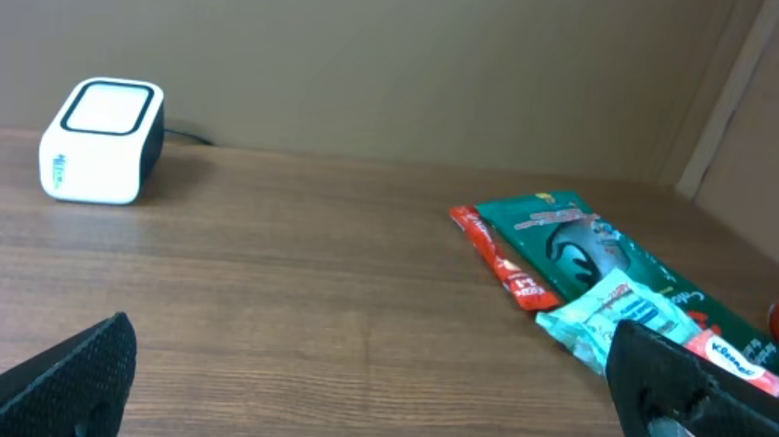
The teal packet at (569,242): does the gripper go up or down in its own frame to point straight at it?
down

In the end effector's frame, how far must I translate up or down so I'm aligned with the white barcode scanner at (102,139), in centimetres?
9.7 down

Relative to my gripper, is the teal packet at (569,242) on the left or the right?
right

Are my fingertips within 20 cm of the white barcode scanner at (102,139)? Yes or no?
No

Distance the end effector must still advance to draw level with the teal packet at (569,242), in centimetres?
34.6

